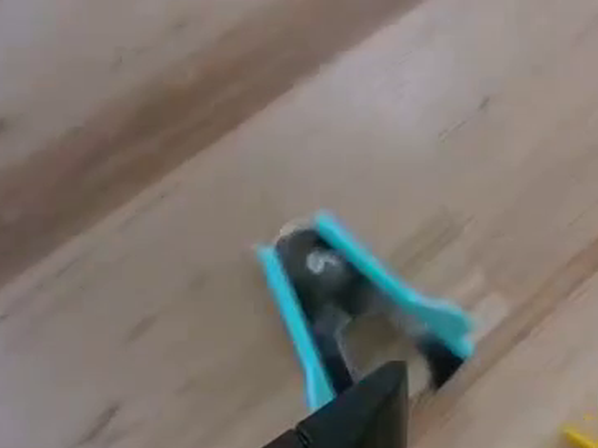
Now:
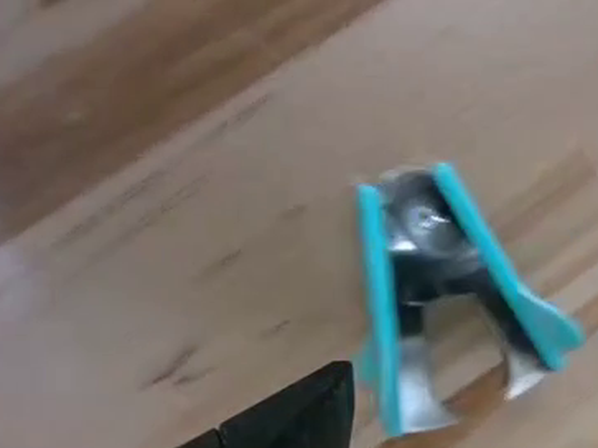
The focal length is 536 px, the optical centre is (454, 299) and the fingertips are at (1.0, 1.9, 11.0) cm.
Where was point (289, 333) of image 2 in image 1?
[207, 385]
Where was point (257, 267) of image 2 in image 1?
[173, 327]
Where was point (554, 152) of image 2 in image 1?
[421, 212]
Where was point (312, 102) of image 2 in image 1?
[210, 188]
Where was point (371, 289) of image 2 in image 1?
[287, 323]
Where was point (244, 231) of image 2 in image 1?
[158, 297]
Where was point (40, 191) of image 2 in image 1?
out of view
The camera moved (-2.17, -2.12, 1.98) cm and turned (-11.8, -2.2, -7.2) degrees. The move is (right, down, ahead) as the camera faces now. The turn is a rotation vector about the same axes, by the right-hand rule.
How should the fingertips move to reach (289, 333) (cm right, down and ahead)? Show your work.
Same point in image 1: (207, 385)
Lens distortion: small
With the camera's turn undone = (207, 385) rotated by (11.8, 2.2, 7.2) degrees = (231, 244)
Shift in y = 244 - 333 = -89 px
Pixels from centre = 244 - 299 = -55 px
Depth = (focal length * move down - pixels from centre * move ahead) / shift = (536 * (-2.12) - (-55) * 1.98) / (-89) = (-1136.32 - (-108.9)) / (-89) = -1027.42 / (-89) = 11.5 cm
Right of the camera = (x - centre x) * depth / focal length = (289 - 454) * 11.5 / 536 = -3.5 cm
Down from the camera = (y - centre y) * depth / focal length = (333 - 299) * 11.5 / 536 = 0.7 cm
Offset = (right, down, depth) - fingertips = (-3.5, 0.7, 11.5) - (1.0, 1.9, 11.0) = (-4.5, -1.2, 0.5) cm
Between the fingers? maybe
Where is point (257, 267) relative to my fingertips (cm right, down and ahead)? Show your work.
Same point in image 1: (173, 327)
Lens distortion: small
With the camera's turn undone = (173, 327) rotated by (11.8, 2.2, 7.2) degrees = (200, 182)
Shift in y = 182 - 267 = -85 px
Pixels from centre = 182 - 299 = -117 px
Depth = (focal length * move down - pixels from centre * move ahead) / shift = (536 * (-2.12) - (-117) * 1.98) / (-85) = (-1136.32 - (-231.66)) / (-85) = -904.66 / (-85) = 10.6 cm
Right of the camera = (x - centre x) * depth / focal length = (257 - 454) * 10.6 / 536 = -3.9 cm
Down from the camera = (y - centre y) * depth / focal length = (267 - 299) * 10.6 / 536 = -0.6 cm
Offset = (right, down, depth) - fingertips = (-3.9, -0.6, 10.6) - (1.0, 1.9, 11.0) = (-4.9, -2.5, -0.4) cm
Between the fingers? no
